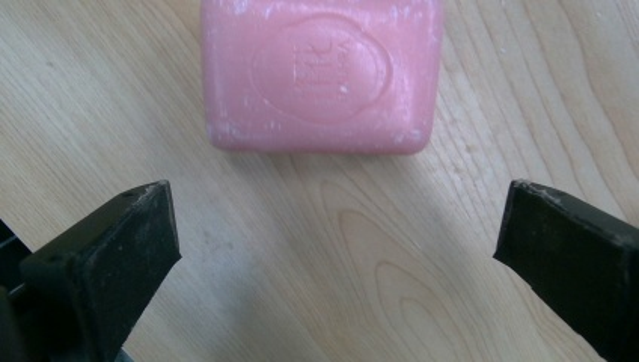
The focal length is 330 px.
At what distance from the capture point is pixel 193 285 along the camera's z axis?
14.9cm

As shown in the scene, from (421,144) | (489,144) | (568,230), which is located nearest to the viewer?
(568,230)

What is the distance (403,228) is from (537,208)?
0.223ft

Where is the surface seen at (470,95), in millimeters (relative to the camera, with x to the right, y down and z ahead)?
(61, -34, 130)

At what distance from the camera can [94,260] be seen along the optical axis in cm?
5.7

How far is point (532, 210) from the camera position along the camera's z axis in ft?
0.259

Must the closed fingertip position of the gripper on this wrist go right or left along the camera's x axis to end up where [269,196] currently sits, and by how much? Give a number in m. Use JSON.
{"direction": "left", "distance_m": 0.030}

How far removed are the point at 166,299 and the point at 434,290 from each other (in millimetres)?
122

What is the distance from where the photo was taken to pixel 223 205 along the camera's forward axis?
0.141m

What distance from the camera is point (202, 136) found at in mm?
135

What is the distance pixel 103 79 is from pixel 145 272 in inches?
3.79

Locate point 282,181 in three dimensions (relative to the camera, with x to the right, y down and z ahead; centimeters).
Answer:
(-1.5, 0.0, 13.9)

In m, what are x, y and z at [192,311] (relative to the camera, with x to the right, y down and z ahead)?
(-0.059, 0.061, 0.152)

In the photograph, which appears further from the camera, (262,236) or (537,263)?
(262,236)

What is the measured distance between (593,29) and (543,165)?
0.053 m

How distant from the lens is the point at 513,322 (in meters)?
0.148

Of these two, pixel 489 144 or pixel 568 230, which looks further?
pixel 489 144

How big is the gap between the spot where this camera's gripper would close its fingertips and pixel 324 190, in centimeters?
2.8

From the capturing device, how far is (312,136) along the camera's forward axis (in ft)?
0.343

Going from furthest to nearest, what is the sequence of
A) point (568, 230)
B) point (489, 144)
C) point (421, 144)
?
point (489, 144)
point (421, 144)
point (568, 230)

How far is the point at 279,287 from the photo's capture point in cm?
14.9

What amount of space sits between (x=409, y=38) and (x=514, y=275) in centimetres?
11.2

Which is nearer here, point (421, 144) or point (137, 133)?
point (421, 144)

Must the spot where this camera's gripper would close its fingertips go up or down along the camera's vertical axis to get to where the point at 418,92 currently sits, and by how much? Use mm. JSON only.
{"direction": "up", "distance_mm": 34}

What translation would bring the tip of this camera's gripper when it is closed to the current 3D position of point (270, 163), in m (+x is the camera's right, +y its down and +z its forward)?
(-0.029, -0.014, 0.025)

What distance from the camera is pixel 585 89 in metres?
0.128

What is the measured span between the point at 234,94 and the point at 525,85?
11.2 centimetres
